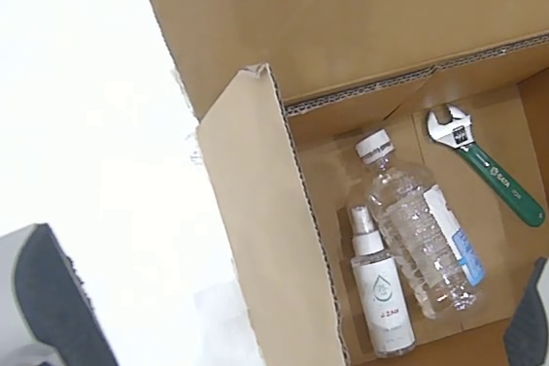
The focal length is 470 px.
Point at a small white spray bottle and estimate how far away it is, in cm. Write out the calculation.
Location: (373, 265)
Edges: (358, 204), (397, 355)
Apparent size = √((397 − 358)² + (355 − 204)²) = 156 px
Physical size ≈ 14.1 cm
Depth = focal length × physical size ÷ apparent size = 470 × 14.1 ÷ 156 = 42.5 cm
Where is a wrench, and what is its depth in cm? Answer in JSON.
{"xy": [456, 133], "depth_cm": 44.0}
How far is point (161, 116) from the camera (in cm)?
43.4
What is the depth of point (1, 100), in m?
0.42
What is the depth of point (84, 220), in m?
0.43
